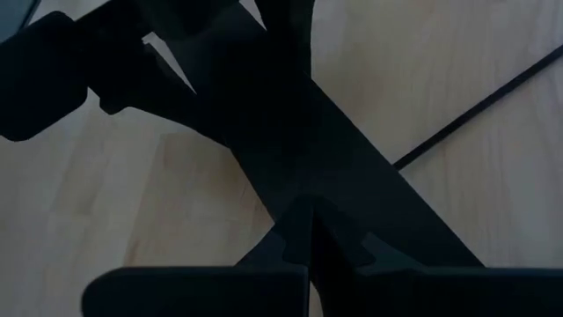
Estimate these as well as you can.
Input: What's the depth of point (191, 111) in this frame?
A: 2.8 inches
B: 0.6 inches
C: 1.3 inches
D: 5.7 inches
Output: D
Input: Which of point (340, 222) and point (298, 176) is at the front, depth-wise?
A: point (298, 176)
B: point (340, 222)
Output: B
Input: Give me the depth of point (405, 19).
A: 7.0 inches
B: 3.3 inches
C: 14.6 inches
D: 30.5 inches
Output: A
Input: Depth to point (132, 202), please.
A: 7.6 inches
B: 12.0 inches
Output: A
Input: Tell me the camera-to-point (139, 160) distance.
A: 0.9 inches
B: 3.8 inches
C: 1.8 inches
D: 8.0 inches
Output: D
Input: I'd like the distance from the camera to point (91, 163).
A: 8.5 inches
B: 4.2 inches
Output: A
